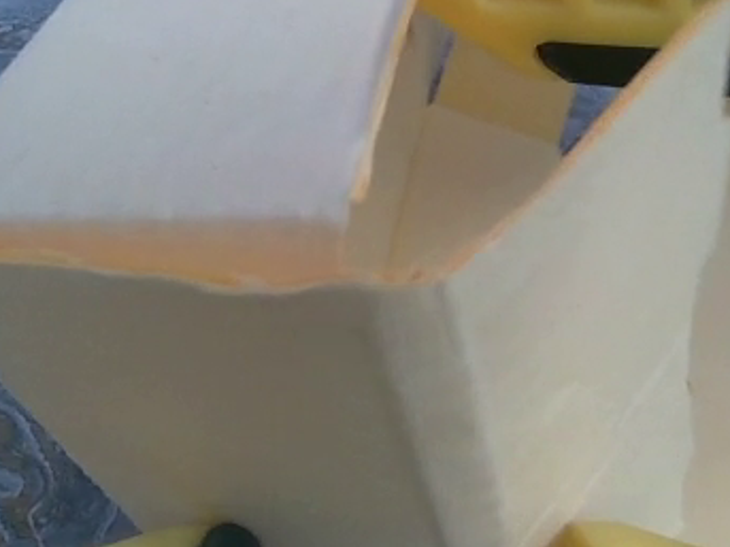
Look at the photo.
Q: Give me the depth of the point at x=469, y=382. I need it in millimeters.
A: The depth is 62 mm.
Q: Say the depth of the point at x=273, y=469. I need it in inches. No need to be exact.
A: It's roughly 3 in from the lens.
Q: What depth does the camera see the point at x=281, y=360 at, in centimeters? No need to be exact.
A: Depth: 6 cm.
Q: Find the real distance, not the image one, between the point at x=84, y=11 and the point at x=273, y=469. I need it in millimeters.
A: 47 mm or so.
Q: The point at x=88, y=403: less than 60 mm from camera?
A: No.
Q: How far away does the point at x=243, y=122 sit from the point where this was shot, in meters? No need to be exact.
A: Looks like 0.07 m.
